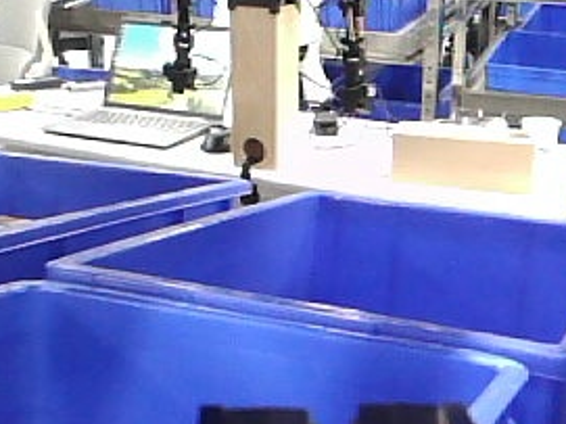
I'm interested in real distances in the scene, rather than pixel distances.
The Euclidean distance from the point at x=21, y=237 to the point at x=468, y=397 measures 39.5 cm.
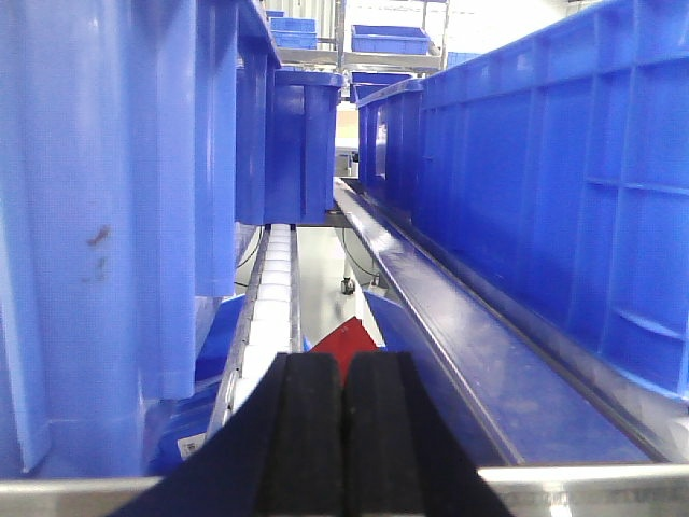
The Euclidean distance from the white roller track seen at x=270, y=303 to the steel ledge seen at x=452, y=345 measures 14.1 cm.
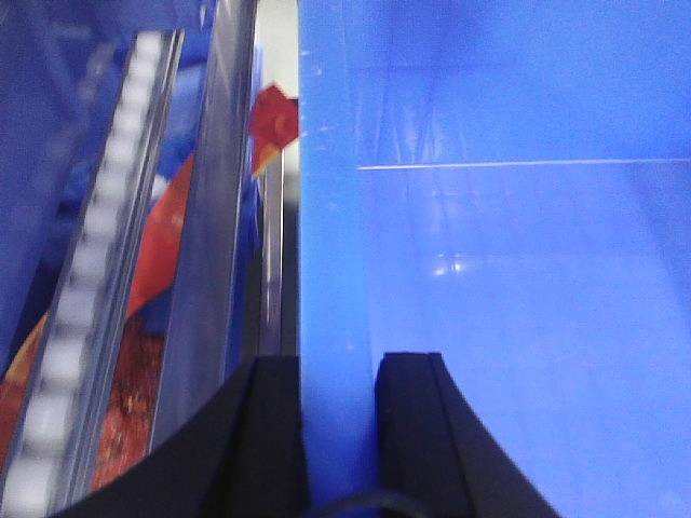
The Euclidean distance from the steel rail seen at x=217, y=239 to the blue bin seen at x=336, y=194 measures 24.1 cm.
